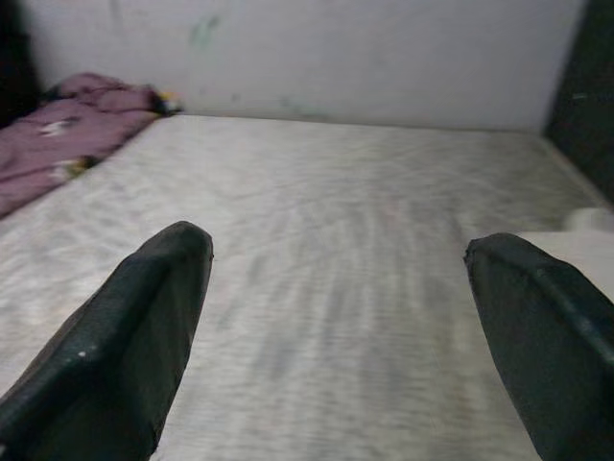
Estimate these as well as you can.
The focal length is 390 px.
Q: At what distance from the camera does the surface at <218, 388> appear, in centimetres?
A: About 49.0 centimetres from the camera.
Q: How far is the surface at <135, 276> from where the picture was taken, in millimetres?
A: Maybe 70 millimetres.
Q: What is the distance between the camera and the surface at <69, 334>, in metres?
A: That's 0.058 metres.
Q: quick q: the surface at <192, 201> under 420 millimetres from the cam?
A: No.
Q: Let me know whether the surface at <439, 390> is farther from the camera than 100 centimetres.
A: No.
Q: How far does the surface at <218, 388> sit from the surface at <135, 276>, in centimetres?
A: Somewhere around 47.1 centimetres.
